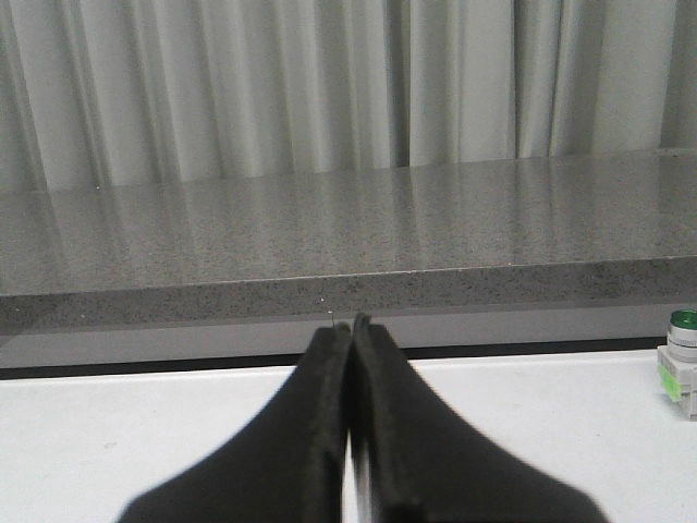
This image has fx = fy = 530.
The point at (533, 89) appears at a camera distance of 110.7 cm.
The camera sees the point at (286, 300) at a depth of 53.1 cm.
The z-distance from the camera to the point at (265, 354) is 56.1 cm.
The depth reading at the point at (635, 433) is 40.7 cm.
